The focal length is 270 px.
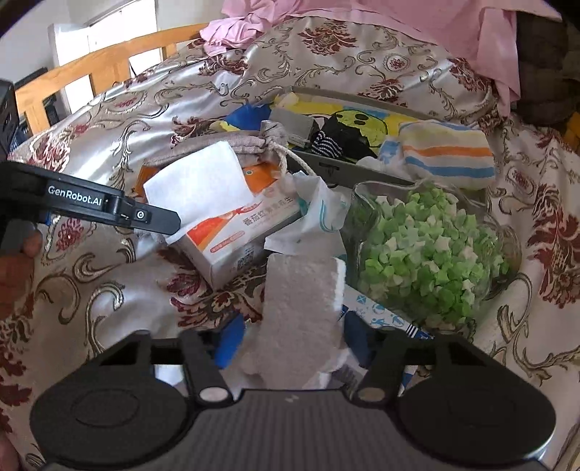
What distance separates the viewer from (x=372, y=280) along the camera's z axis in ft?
0.61

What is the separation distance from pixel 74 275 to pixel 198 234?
0.12 meters

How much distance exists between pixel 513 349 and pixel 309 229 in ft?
0.66

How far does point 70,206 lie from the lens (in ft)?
0.36

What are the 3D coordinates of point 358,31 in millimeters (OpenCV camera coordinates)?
(167, -568, 503)

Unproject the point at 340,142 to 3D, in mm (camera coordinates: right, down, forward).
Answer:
(58, -138, 314)

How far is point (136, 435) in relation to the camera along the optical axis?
37mm

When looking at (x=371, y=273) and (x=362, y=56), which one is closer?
(x=371, y=273)

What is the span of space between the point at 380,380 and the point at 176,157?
23.4 cm

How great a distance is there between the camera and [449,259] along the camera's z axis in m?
0.18

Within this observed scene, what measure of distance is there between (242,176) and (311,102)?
0.33m

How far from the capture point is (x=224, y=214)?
21.6 centimetres

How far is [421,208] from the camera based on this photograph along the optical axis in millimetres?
213

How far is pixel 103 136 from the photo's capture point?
0.27m

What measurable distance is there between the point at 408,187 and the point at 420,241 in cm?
5.8

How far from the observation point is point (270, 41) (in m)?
0.54

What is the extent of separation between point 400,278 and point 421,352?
11.6cm

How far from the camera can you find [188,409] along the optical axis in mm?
49

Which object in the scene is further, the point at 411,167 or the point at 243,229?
the point at 411,167

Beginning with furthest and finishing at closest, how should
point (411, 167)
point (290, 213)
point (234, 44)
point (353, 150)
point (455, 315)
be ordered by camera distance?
point (234, 44) > point (353, 150) > point (411, 167) > point (290, 213) > point (455, 315)

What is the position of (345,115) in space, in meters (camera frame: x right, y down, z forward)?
(0.092, -0.243, 0.428)

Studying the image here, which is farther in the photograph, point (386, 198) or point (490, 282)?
point (386, 198)

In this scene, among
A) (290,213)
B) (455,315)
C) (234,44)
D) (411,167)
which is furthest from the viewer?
(234,44)
